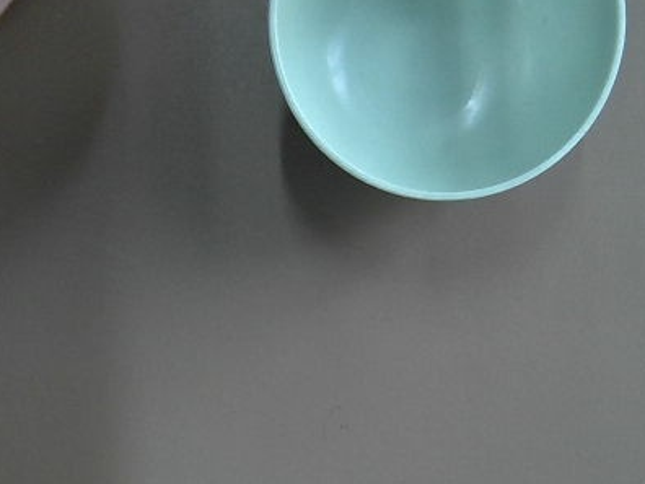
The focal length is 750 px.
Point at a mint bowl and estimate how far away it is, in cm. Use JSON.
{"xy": [447, 61], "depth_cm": 33.8}
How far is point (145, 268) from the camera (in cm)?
34.5
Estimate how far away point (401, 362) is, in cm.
35.1
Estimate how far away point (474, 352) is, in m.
0.351
